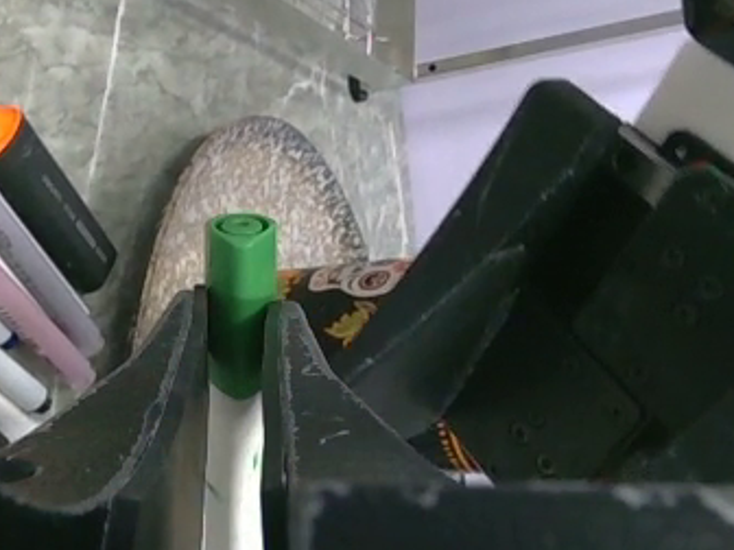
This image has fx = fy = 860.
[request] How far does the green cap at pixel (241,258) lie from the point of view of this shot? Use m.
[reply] 0.136 meters
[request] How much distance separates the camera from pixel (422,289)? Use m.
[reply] 0.193 meters
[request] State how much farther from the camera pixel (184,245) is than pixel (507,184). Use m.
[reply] 0.188 meters
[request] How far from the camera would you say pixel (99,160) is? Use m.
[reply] 0.342 meters
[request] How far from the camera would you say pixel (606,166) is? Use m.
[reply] 0.191 meters
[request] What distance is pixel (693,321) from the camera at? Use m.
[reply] 0.184 meters
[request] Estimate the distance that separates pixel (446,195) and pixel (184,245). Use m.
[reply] 0.434 meters
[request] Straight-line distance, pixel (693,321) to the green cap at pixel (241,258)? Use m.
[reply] 0.100 meters
